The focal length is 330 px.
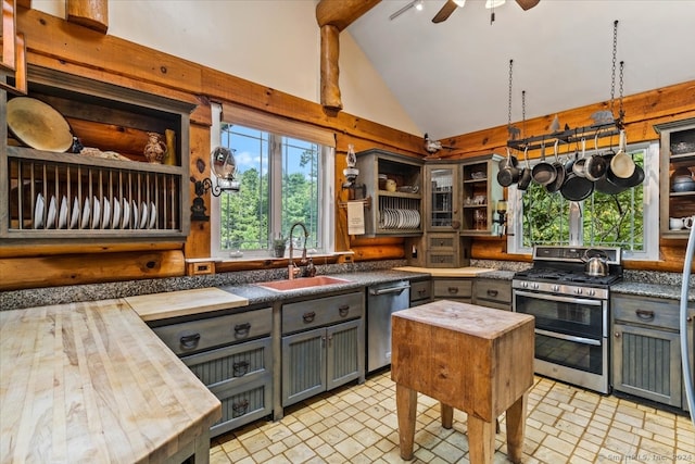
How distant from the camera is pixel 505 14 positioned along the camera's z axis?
288 centimetres

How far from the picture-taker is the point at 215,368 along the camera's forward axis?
2.04 m

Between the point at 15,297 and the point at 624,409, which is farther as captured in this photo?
the point at 624,409

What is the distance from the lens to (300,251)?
10.5 feet

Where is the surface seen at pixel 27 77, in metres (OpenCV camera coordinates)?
(-1.58, -0.76, 1.65)

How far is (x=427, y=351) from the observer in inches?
70.8

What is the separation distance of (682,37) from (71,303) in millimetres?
4667

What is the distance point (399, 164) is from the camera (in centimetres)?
392

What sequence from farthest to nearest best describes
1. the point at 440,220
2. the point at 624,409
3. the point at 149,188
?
the point at 440,220
the point at 624,409
the point at 149,188

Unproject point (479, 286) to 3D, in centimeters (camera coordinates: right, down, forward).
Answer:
(136, 56, 345)

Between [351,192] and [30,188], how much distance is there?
2.51 meters

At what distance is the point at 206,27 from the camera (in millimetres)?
2588

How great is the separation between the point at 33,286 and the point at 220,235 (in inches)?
45.4

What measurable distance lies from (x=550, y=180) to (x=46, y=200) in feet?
12.0

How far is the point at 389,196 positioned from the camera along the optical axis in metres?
3.54

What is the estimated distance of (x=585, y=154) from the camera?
3.32 m

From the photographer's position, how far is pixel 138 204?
2.07 meters

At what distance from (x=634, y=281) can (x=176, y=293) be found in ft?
12.5

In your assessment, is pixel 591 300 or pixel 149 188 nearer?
pixel 149 188

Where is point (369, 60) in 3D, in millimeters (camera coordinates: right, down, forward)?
(256, -1976, 3854)

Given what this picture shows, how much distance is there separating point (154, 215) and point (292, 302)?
41.6 inches

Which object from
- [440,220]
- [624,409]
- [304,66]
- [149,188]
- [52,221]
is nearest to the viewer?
[52,221]
